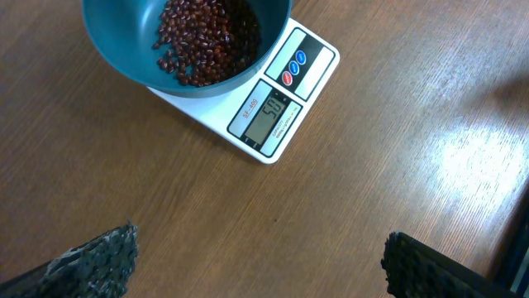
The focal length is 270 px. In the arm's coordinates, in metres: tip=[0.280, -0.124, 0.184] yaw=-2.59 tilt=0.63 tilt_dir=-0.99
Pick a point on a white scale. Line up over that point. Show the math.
White scale: pixel (277, 116)
Where the gripper would land: (267, 213)
Offset right in the picture ≈ 0.009 m
Offset up in the picture ≈ 0.102 m
Picture right, in the arm's axes = (cos(yaw), sin(yaw)) = (cos(-2.59), sin(-2.59)) = (-0.852, -0.524)
Picture up, in the arm's axes = (-sin(yaw), cos(yaw)) = (0.524, -0.852)
Move = offset right × picture right + offset up × picture up = 0.009 × (-0.852, -0.524) + 0.102 × (0.524, -0.852) = (0.046, -0.092) m
Target = tip + move = (0.280, -0.124) + (0.046, -0.092) = (0.326, -0.216) m
Length of the move = √(0.046² + (-0.092)²) = 0.103 m
Already lined up (within 0.02 m)? 0.103 ≥ 0.02, so no
